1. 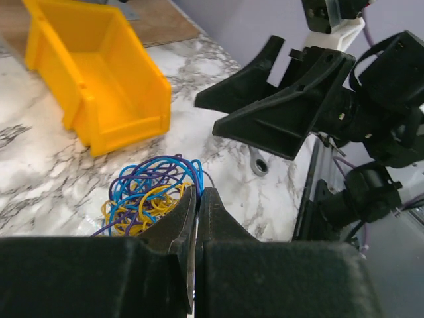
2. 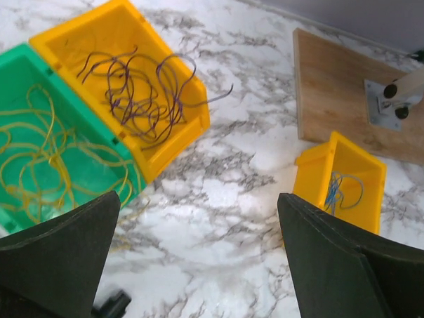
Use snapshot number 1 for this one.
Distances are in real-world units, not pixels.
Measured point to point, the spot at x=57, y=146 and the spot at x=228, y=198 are 242 millimetres apart.
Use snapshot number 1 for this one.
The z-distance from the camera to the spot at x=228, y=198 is 406 millimetres.
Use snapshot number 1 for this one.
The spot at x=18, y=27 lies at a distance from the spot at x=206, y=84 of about 324 millimetres.
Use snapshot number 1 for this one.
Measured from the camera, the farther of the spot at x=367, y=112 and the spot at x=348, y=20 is the spot at x=367, y=112.
